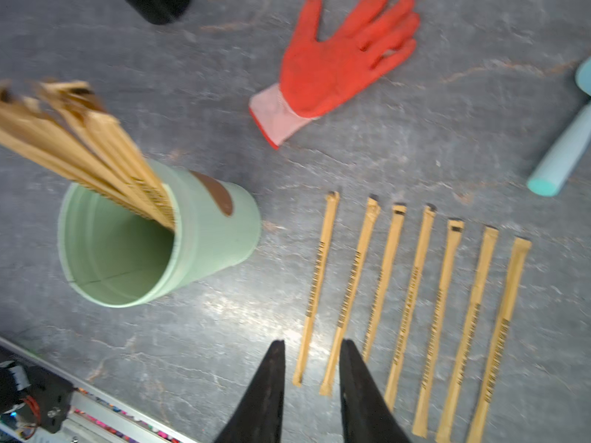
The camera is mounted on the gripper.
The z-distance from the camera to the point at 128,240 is 25 centimeters.
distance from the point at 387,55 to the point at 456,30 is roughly 8 centimeters
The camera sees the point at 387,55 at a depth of 28 centimeters.
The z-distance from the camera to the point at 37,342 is 41 centimeters.
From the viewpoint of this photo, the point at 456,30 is 27 centimeters away.
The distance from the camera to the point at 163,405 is 37 centimeters.
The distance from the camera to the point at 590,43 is 25 centimeters.
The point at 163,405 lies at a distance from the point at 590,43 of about 67 centimeters.
